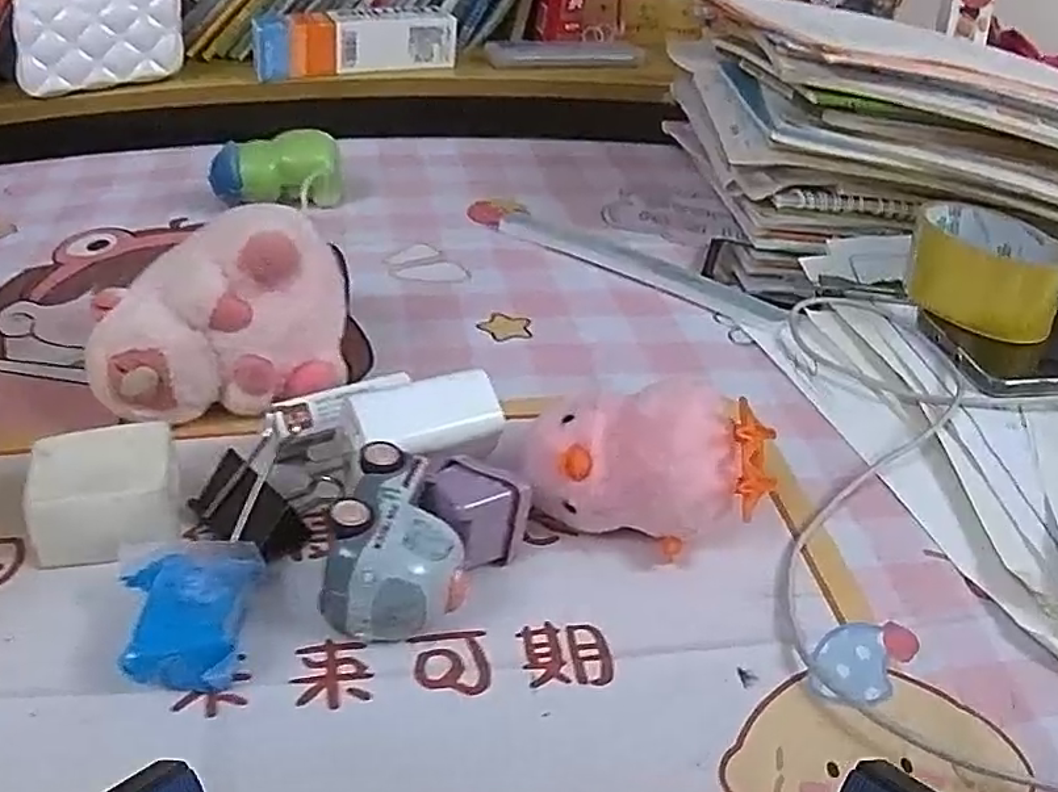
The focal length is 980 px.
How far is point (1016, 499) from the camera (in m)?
0.38
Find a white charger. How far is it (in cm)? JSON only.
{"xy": [429, 413], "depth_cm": 33.2}
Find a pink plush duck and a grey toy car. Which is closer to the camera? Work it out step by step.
Pink plush duck: pixel (644, 466), depth ≈ 32.3 cm
Grey toy car: pixel (388, 556), depth ≈ 28.4 cm
Compare the depths: 28.4 < 32.3
Closer to the camera: grey toy car
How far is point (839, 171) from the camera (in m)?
0.51
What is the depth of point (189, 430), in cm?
38.5
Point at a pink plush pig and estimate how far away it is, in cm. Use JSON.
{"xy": [220, 317], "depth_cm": 35.6}
